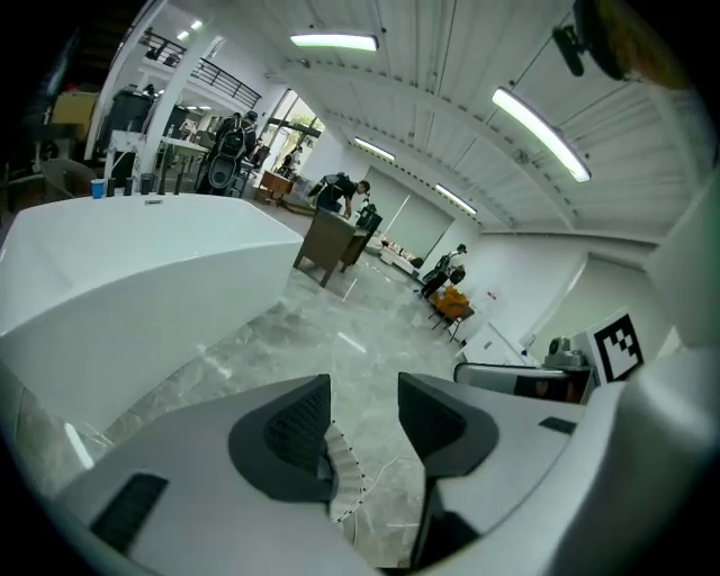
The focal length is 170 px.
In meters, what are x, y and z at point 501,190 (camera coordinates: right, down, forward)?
(2.745, -1.973, 2.556)

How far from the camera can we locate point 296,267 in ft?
6.31

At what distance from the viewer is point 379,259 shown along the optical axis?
532.2cm

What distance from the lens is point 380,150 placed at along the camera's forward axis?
3.58 m

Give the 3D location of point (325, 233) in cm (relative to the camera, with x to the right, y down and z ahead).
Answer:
(-39.5, -59.8, 173.7)

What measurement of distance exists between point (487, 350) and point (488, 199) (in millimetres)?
3391

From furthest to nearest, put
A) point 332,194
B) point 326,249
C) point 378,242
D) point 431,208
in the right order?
point 378,242, point 431,208, point 332,194, point 326,249

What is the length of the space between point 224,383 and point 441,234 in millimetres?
5419

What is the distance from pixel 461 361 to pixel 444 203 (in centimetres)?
427.1

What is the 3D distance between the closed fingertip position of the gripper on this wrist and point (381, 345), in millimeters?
1609

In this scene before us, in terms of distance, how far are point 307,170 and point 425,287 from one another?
535.2 cm

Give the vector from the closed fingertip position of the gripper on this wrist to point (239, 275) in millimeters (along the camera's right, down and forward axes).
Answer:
(-580, -121, 576)

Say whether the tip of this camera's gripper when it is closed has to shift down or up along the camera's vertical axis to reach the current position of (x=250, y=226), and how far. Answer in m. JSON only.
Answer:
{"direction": "up", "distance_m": 0.478}

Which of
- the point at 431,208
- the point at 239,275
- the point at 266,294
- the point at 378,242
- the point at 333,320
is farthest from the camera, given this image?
the point at 378,242

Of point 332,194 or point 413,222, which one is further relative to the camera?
point 413,222

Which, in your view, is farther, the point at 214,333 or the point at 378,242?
the point at 378,242

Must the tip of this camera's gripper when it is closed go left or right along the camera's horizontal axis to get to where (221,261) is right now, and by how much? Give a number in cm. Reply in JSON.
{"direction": "left", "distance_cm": 55.3}

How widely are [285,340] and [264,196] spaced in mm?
4208

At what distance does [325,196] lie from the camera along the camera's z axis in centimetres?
276.8

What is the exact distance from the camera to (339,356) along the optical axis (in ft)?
4.02

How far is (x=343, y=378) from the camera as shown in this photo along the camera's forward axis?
1076 millimetres

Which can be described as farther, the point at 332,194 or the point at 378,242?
the point at 378,242

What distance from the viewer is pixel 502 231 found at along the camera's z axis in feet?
11.76

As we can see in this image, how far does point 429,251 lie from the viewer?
489.6 cm

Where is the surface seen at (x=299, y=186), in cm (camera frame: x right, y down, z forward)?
(-221.4, -363.9, 525.2)

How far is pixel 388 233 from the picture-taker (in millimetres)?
5028

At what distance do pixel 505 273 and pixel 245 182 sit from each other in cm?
566.2
